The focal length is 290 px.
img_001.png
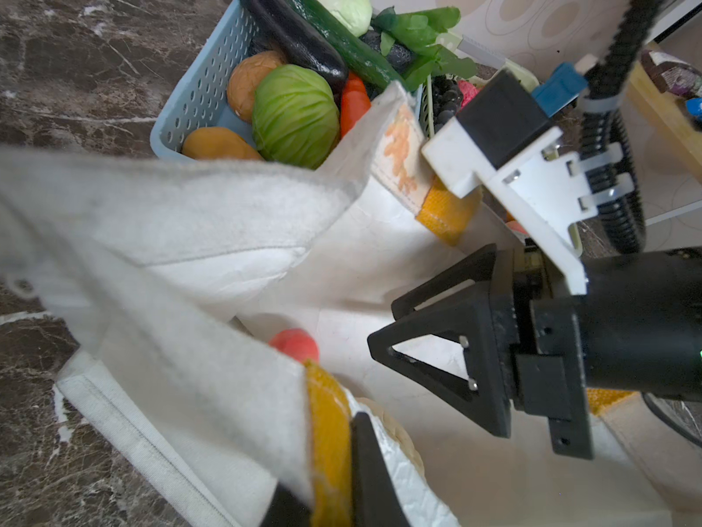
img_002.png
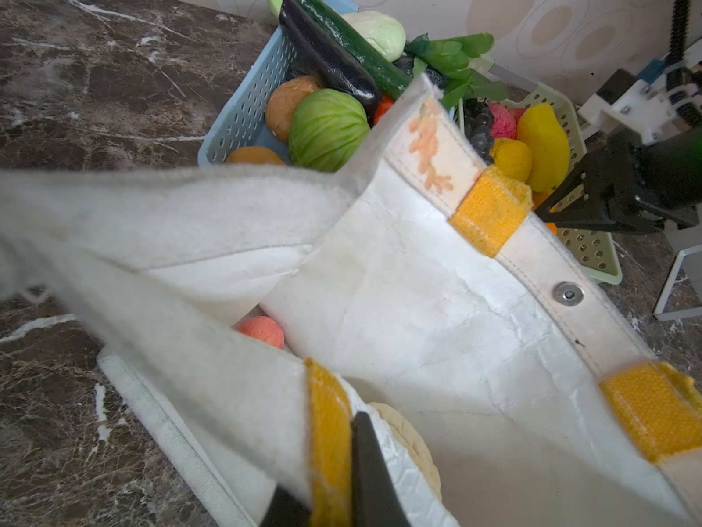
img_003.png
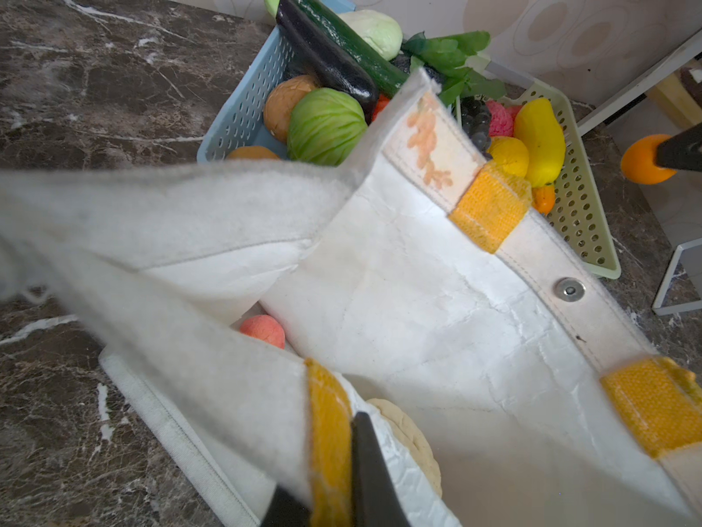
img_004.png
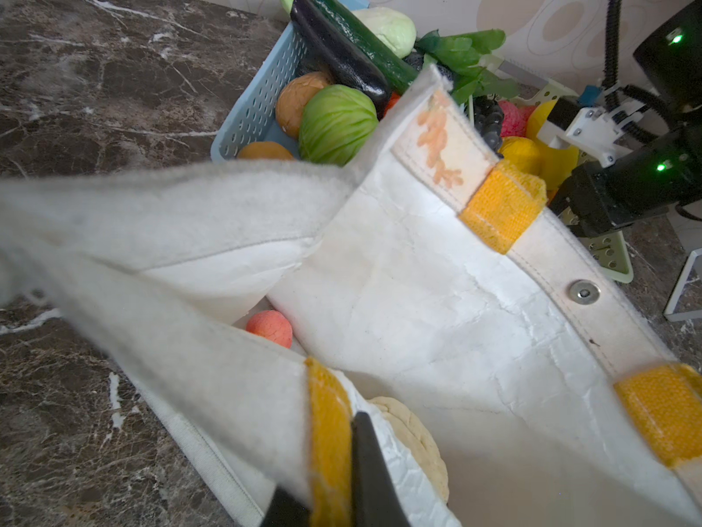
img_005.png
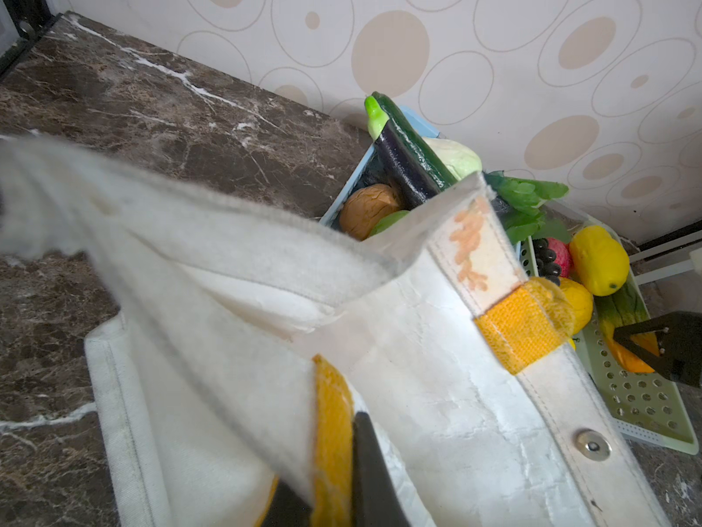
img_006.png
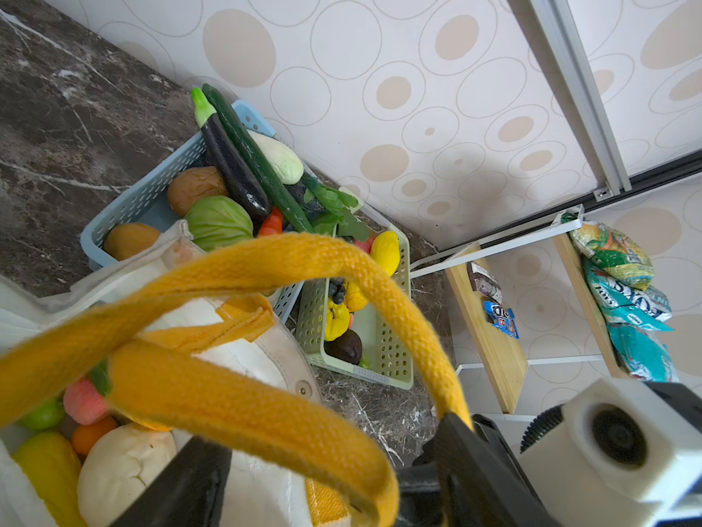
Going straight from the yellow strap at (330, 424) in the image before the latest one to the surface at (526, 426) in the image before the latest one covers 13.0 centimetres.
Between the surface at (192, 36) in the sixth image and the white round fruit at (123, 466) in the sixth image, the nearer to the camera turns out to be the white round fruit at (123, 466) in the sixth image.
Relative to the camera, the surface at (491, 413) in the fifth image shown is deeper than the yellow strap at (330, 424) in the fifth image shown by 8.2 centimetres.
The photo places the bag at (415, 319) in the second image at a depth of 23.1 centimetres.
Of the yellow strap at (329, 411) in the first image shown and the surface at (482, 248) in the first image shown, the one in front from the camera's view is the yellow strap at (329, 411) in the first image shown.
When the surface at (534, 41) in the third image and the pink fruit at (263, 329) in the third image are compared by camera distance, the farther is the surface at (534, 41) in the third image.
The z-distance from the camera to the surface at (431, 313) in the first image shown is 14.8 centimetres.
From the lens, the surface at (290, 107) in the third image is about 32.0 centimetres away.
